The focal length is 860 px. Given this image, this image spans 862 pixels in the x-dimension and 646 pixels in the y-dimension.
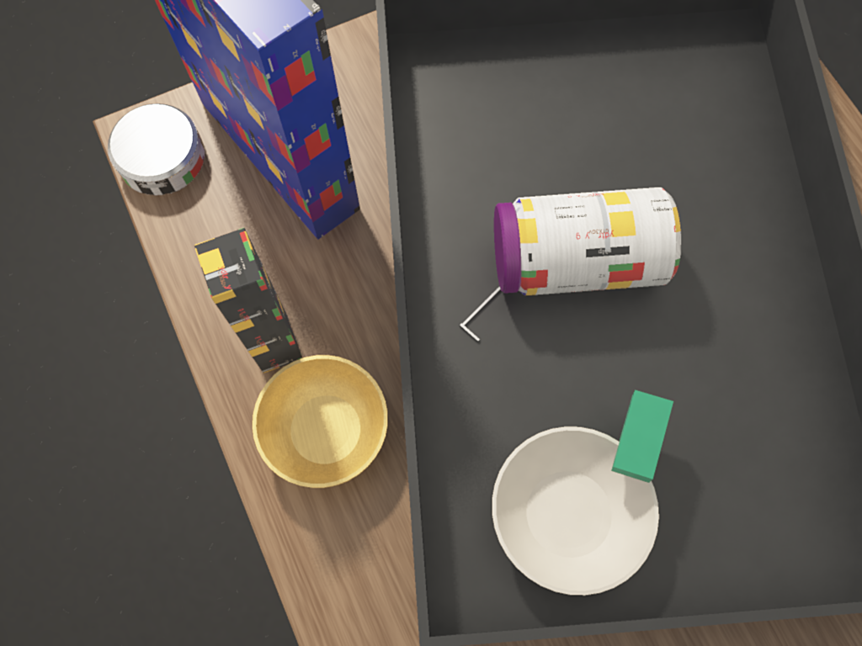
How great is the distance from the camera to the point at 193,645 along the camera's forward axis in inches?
57.67

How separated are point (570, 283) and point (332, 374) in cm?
22.0

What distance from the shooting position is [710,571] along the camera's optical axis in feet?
2.33

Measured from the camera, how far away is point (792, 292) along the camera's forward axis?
2.592ft

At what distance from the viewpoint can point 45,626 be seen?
1.48 m

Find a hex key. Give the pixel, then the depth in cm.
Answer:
(476, 313), 78.3 cm

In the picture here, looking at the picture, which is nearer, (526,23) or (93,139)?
(526,23)

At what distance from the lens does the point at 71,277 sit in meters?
1.70

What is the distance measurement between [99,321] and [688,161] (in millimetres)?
1222

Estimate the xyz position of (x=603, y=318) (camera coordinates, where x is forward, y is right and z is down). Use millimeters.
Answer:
(784, 157, -4)

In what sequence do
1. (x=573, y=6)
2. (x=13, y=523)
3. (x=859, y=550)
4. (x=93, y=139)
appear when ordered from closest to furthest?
(x=859, y=550) → (x=573, y=6) → (x=13, y=523) → (x=93, y=139)

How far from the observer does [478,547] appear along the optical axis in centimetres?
71.7

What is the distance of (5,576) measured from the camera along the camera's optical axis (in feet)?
4.94

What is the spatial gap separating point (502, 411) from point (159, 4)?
1.478 ft

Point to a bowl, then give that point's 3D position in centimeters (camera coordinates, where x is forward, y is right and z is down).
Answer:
(573, 512), at (72.2, 11.9, 15.9)

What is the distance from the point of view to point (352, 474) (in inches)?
27.60

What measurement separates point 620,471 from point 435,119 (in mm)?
390

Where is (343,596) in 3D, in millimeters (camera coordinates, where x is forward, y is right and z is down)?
(708, -72, 224)

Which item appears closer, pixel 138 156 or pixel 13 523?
pixel 138 156
